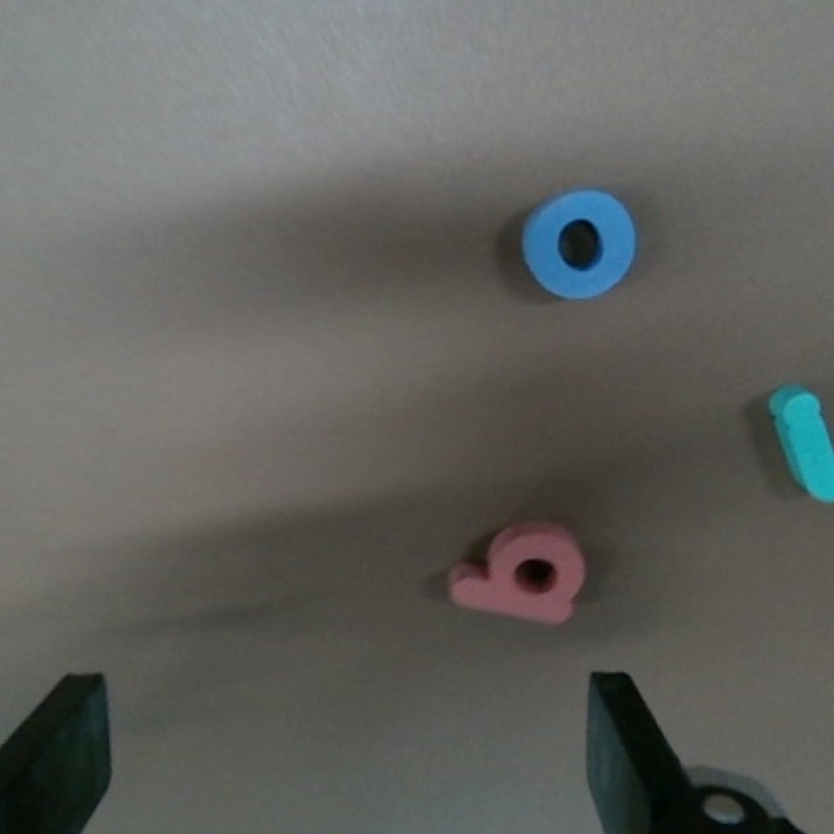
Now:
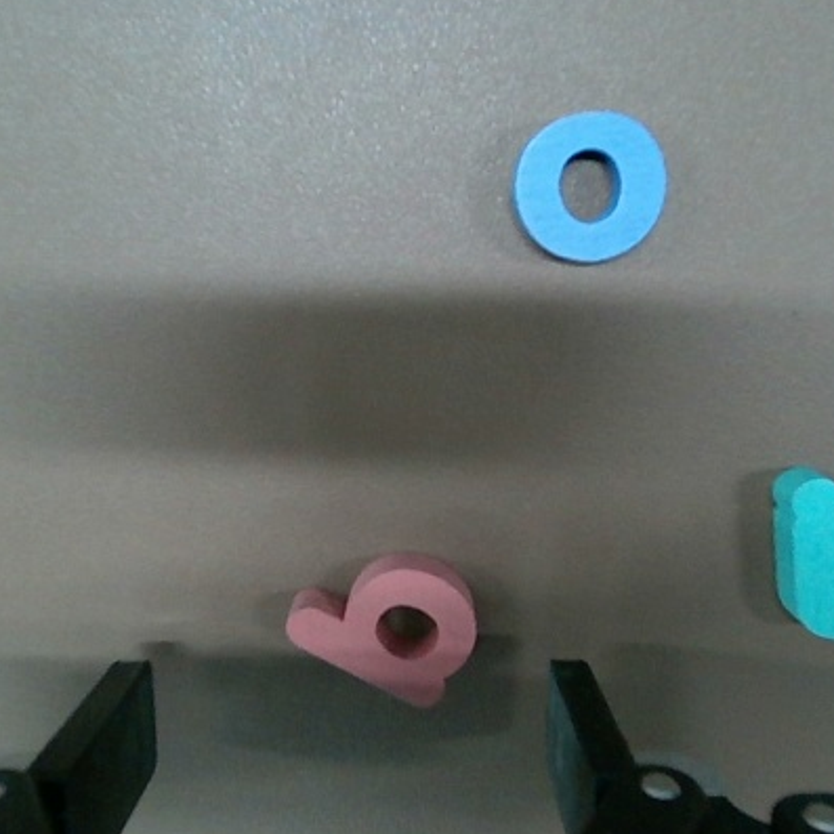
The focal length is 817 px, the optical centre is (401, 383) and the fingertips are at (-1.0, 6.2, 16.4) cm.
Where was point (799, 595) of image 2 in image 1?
[805, 475]
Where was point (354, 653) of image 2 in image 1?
[502, 600]
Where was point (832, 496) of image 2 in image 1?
[812, 405]
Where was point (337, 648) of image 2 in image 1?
[489, 600]
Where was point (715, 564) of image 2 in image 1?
[741, 468]
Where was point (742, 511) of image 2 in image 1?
[752, 427]
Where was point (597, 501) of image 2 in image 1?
[646, 448]
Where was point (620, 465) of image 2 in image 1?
[656, 420]
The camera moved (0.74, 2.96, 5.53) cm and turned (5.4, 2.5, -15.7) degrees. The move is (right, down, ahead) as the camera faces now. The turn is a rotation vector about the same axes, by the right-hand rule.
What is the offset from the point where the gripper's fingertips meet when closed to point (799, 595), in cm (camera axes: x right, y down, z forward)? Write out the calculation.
In image 1: (805, 475)
Lens distortion: small
Without the rotation = (805, 475) rotated by (-5.4, -2.5, 15.7) degrees = (720, 653)
Shift in x = 720 − 799 = -79 px
Pixels from centre = 720 − 401 = 319 px
Depth = (focal length × move right − pixels from centre × move ahead) / shift = (817 × 0.74 − 319 × 5.53) / (-79) = (604.58 − 1764.07) / (-79) = -1159.49 / (-79) = 14.7 cm
Right of the camera = (x − centre x) × depth / focal length = (799 − 401) × 14.7 / 817 = 7.2 cm
Down from the camera = (y − centre y) × depth / focal length = (595 − 383) × 14.7 / 817 = 3.8 cm
Offset = (right, down, depth) − fingertips = (7.2, 3.8, 14.7) − (-1.0, 6.2, 16.4) = (8.2, -2.4, -1.7) cm
Between the fingers? no
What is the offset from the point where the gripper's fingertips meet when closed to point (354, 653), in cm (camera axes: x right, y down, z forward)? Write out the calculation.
In image 1: (502, 600)
Lens distortion: small
Without the rotation = (502, 600) rotated by (-5.4, -2.5, 15.7) degrees = (394, 698)
Shift in y = 698 − 653 = 45 px
Pixels from centre = 698 − 383 = 315 px
Depth = (focal length × move down − pixels from centre × move ahead) / shift = (817 × 2.96 − 315 × 5.53) / 45 = (2418.32 − 1741.95) / 45 = 676.37 / 45 = 15.0 cm
Right of the camera = (x − centre x) × depth / focal length = (354 − 401) × 15.0 / 817 = -0.9 cm
Down from the camera = (y − centre y) × depth / focal length = (653 − 383) × 15.0 / 817 = 5.0 cm
Offset = (right, down, depth) − fingertips = (-0.9, 5.0, 15.0) − (-1.0, 6.2, 16.4) = (0.1, -1.2, -1.4) cm
Between the fingers? maybe
